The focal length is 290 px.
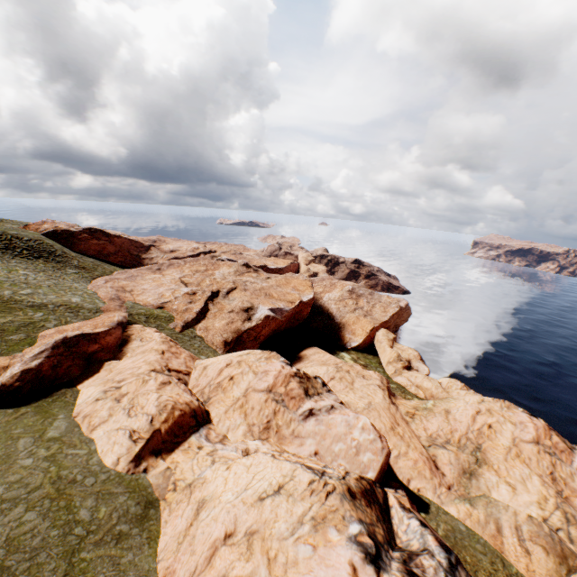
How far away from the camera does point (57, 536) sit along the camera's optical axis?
1245 cm

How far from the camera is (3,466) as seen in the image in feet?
48.6

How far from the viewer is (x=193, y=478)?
1612 centimetres

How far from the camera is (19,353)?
907 inches

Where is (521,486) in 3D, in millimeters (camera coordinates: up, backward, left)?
(-16452, -23984, -19375)

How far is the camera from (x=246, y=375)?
25359 mm

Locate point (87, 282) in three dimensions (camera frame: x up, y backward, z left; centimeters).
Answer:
(95, -4691, 3276)

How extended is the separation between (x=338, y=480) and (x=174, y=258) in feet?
246

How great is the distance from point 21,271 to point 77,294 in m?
10.0

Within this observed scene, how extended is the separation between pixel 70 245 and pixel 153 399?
185 ft

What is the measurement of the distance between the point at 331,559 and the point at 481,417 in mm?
26132

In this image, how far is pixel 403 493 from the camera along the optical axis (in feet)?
62.0

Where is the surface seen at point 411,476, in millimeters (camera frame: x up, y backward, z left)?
(-15505, -23797, -10151)

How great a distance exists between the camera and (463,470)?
83.9 ft

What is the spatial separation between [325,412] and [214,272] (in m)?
48.8

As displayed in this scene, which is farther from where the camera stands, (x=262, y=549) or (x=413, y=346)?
(x=413, y=346)

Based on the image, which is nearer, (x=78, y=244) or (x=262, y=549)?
(x=262, y=549)

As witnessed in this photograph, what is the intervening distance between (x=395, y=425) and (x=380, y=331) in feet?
98.4

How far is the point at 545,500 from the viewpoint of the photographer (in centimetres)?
2280

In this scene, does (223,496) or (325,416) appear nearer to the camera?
(223,496)

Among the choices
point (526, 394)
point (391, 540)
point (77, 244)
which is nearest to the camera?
point (391, 540)

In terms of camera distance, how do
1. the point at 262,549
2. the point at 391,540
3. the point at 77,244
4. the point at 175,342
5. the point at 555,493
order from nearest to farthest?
1. the point at 262,549
2. the point at 391,540
3. the point at 555,493
4. the point at 175,342
5. the point at 77,244

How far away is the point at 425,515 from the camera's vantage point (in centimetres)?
2069
